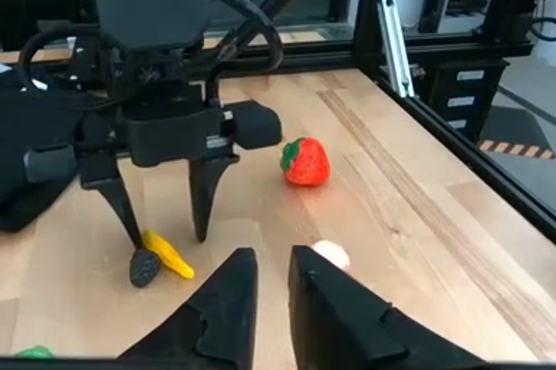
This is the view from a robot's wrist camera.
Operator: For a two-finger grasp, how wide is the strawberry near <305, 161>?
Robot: 4.1 cm
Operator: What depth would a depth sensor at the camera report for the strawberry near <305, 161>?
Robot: 42.4 cm
